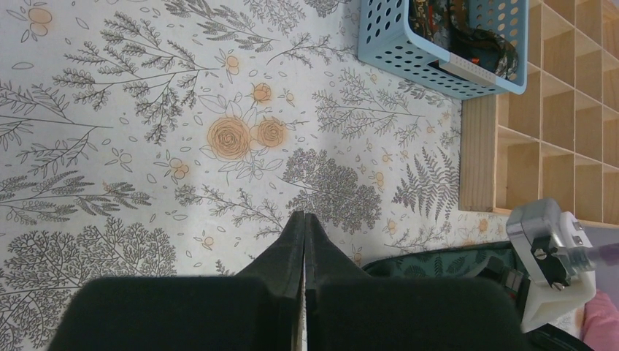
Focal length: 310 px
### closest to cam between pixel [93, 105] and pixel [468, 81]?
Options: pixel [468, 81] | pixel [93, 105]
pixel [93, 105]

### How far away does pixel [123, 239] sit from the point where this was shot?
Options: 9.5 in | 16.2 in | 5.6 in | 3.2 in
9.5 in

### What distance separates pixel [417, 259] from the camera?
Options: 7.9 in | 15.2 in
15.2 in

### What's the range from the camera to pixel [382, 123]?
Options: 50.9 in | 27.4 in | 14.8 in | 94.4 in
14.8 in

